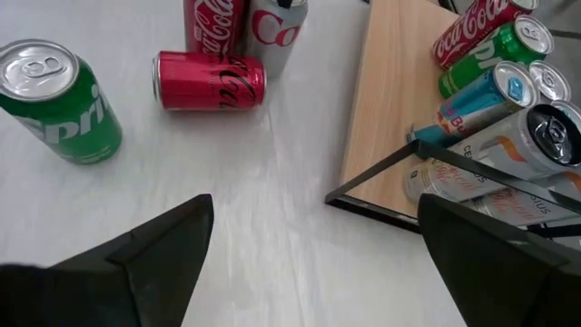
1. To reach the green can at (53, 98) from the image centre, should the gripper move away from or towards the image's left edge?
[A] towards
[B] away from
[A] towards
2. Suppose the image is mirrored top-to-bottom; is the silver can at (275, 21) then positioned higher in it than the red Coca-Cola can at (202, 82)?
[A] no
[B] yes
[A] no
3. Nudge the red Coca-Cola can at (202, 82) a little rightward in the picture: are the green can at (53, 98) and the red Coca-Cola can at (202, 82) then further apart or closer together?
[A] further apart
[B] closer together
[A] further apart
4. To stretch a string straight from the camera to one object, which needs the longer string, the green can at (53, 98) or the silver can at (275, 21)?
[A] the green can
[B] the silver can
[B] the silver can
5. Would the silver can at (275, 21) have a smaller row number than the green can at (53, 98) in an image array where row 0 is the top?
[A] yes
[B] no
[A] yes
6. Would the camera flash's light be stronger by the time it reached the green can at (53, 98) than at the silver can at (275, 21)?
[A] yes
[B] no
[A] yes
